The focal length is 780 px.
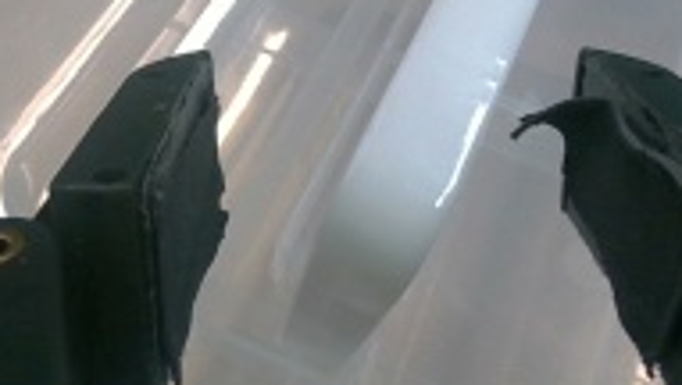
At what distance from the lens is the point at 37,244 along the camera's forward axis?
7.5 centimetres

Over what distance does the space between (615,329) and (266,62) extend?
0.189 meters

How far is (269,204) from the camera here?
32.7 cm

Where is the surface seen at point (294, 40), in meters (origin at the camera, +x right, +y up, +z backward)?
(-0.022, 0.072, -0.364)

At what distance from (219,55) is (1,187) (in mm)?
111

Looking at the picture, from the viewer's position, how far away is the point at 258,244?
0.319 meters

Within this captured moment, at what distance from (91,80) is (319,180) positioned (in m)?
0.117

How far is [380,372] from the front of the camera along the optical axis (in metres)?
0.299

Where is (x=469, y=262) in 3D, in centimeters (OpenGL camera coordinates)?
(5.2, -2.8, -32.1)

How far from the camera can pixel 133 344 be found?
0.275ft

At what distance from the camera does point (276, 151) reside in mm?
338

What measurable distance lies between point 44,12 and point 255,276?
0.174 meters

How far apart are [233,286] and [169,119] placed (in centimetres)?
22.5

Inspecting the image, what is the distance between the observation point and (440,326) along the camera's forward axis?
308 mm

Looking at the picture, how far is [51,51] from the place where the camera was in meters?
0.360

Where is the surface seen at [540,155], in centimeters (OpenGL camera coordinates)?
(8.8, 1.7, -34.2)

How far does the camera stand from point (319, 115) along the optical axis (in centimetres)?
34.6
